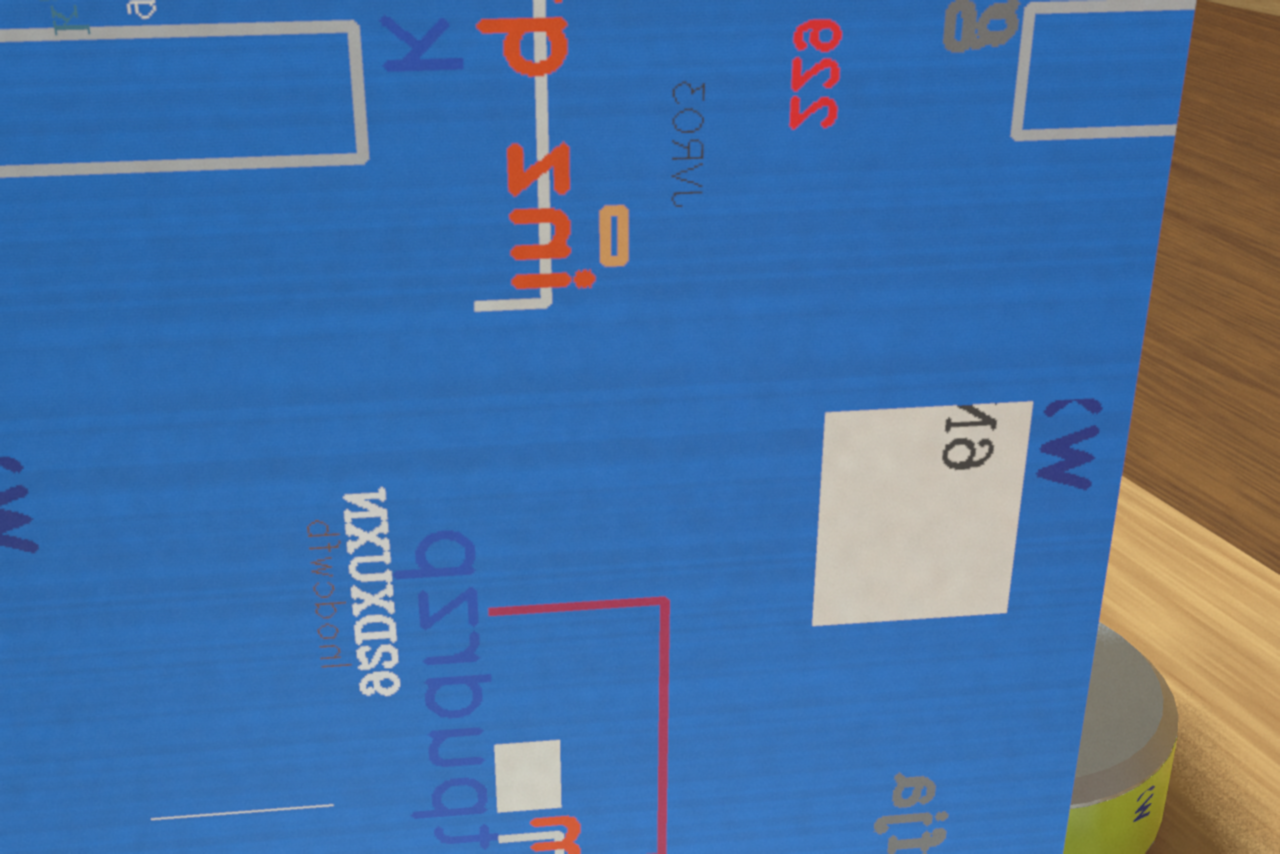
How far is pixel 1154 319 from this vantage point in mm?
2327

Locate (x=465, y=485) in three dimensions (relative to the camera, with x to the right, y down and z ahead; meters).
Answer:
(-0.026, 0.009, 0.250)

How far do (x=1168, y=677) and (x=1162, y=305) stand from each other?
2.011 meters

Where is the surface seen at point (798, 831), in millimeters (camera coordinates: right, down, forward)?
(27, 70, 289)

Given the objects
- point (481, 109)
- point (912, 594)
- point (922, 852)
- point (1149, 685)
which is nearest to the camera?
point (481, 109)

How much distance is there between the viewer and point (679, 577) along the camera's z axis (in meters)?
0.262

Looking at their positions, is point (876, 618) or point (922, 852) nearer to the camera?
point (876, 618)

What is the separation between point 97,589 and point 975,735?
144 millimetres

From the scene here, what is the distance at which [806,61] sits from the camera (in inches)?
8.91

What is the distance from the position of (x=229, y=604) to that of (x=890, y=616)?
0.340 feet

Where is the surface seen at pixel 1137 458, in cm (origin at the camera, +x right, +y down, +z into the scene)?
(58.3, 3.7, 197.0)

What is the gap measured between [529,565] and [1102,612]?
0.280 metres

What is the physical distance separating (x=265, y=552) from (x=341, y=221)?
54 mm

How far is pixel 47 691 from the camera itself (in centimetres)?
25.8

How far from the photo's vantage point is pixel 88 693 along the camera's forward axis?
0.259 meters

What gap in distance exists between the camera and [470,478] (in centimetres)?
24.9

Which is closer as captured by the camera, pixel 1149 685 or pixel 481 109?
pixel 481 109

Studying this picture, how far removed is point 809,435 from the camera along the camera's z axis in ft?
0.831

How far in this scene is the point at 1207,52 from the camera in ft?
11.702

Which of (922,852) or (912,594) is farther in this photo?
(922,852)

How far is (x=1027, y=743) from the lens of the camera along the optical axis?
28.6cm

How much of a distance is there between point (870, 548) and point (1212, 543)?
298mm

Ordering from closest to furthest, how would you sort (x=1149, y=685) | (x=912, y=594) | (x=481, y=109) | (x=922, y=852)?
1. (x=481, y=109)
2. (x=912, y=594)
3. (x=922, y=852)
4. (x=1149, y=685)
